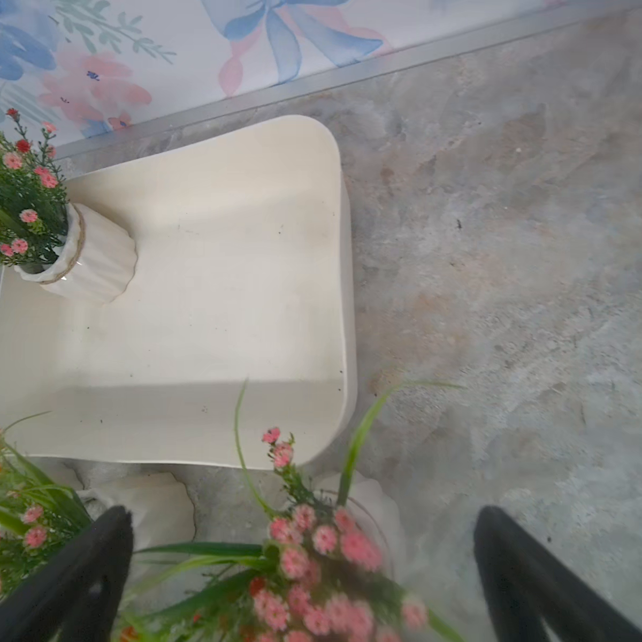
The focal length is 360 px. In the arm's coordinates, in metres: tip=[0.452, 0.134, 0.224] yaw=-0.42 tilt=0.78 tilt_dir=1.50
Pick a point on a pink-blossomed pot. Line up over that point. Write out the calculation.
Pink-blossomed pot: at (90, 273)
Going straight down, the gripper lands at: (395, 459)
Offset right in the image: about -0.288 m
Offset up in the image: about 0.160 m
Image right, in the arm's axes = (cos(yaw), sin(yaw)) = (cos(-0.42), sin(-0.42)) = (0.913, -0.408)
Image up, in the arm's axes = (-sin(yaw), cos(yaw)) = (0.408, 0.913)
Move = offset right * image right + offset up * image up = -0.288 * (0.913, -0.408) + 0.160 * (0.408, 0.913) = (-0.198, 0.264) m
New position = tip + move = (0.452, 0.134) + (-0.198, 0.264) = (0.254, 0.398) m
Length of the move = sqrt((-0.198)^2 + 0.264^2) = 0.330 m
Lined up before moving (within 0.02 m)? 0.330 >= 0.02, so no
